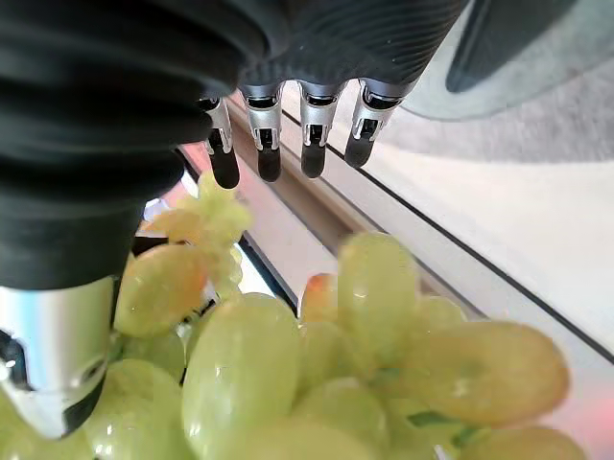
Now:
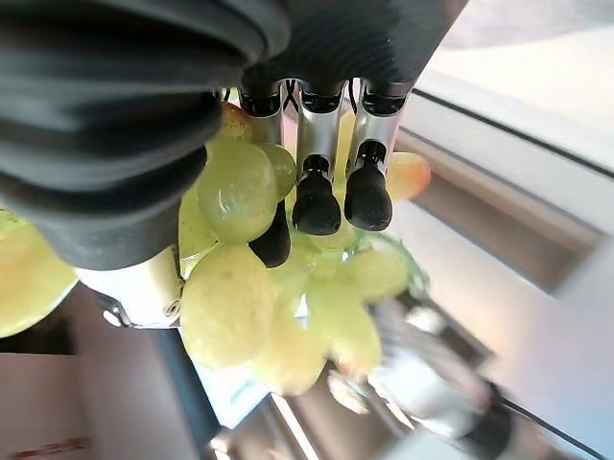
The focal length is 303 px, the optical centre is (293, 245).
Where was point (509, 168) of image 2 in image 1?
[424, 252]
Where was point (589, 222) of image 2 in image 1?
[482, 311]
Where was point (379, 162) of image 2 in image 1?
moved
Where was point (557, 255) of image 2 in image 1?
hidden
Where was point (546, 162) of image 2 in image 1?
[452, 253]
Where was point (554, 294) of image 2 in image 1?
hidden
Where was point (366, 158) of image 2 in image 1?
moved
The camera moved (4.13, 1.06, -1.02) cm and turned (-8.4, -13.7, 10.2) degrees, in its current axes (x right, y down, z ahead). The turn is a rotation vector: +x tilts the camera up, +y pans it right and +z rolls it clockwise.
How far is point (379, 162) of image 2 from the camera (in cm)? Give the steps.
In image 1: it moved, so can't triangulate
Estimated depth ~ 13.0 cm
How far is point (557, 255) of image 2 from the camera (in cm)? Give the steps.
In image 1: hidden, so can't triangulate
Estimated depth ~ 107.8 cm
